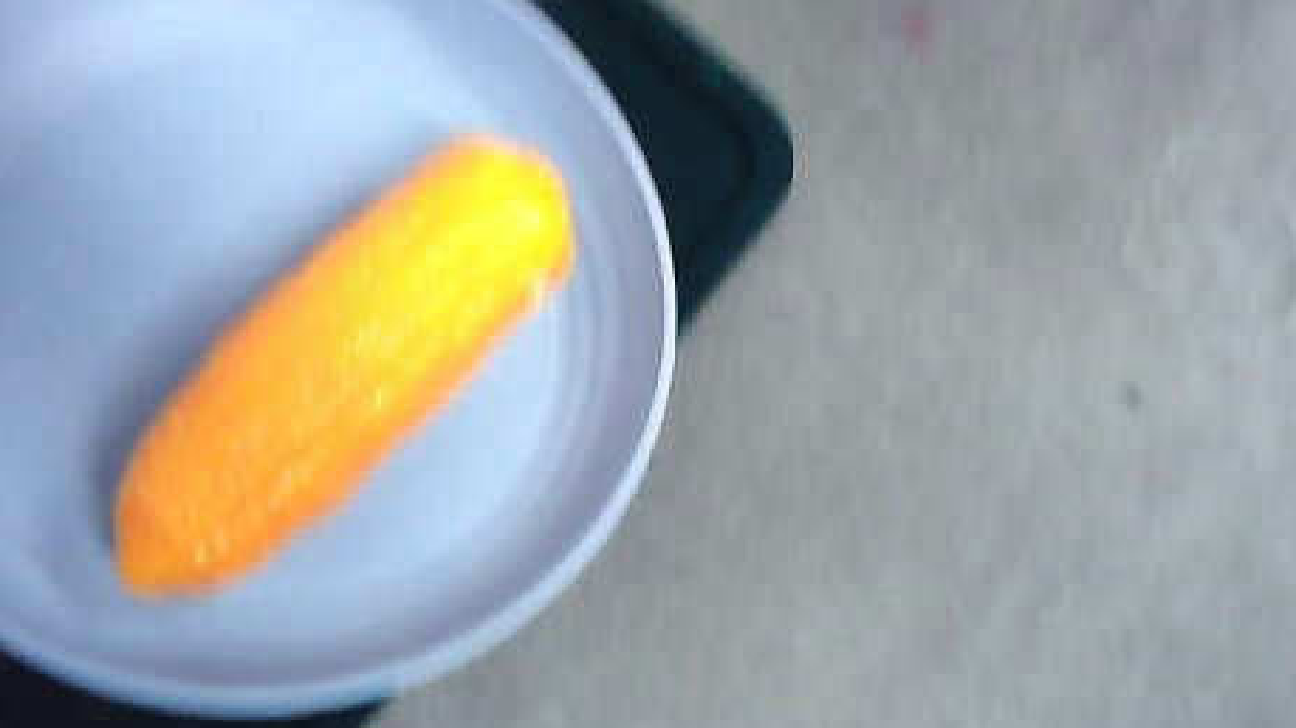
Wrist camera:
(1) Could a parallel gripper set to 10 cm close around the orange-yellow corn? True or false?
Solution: true
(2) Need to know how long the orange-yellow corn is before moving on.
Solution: 14.7 cm
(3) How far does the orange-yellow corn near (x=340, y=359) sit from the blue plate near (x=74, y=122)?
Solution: 10.8 cm
